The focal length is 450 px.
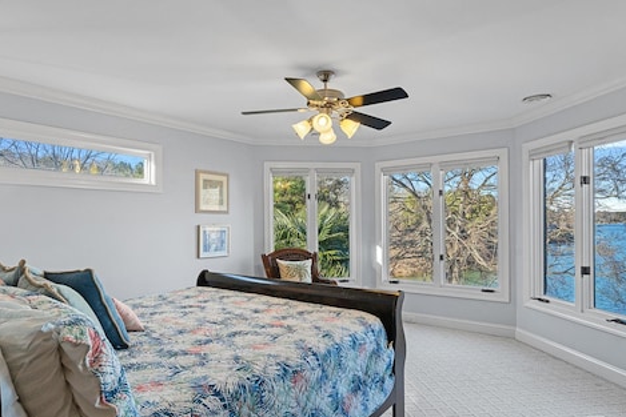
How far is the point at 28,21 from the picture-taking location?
2.45m

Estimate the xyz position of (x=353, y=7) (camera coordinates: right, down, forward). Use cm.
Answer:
(20, -104, 235)

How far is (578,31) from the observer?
2701 millimetres

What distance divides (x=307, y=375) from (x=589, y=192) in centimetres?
326

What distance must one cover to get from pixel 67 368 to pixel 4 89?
3.08 m

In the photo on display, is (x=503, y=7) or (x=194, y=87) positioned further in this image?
(x=194, y=87)

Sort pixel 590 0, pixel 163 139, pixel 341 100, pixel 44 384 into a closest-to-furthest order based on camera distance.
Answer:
1. pixel 44 384
2. pixel 590 0
3. pixel 341 100
4. pixel 163 139

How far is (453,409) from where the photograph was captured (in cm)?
316

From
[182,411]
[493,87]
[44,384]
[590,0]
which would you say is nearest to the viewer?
[44,384]

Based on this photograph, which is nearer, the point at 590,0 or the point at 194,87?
the point at 590,0

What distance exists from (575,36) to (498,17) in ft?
2.10

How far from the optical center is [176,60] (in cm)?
308

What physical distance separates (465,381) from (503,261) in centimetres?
184

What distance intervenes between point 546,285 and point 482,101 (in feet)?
6.42

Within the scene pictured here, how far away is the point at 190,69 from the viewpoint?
326 centimetres

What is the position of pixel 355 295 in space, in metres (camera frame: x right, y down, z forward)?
(0.28, 0.57, 2.96)

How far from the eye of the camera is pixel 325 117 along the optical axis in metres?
3.08

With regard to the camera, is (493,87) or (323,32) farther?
(493,87)

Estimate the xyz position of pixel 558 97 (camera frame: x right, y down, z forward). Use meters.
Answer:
(2.20, -1.00, 4.15)

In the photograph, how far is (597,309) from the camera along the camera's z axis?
3949mm

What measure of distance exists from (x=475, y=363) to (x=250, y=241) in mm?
2961

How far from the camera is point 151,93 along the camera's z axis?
12.7 feet

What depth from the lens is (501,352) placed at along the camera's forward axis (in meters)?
4.50
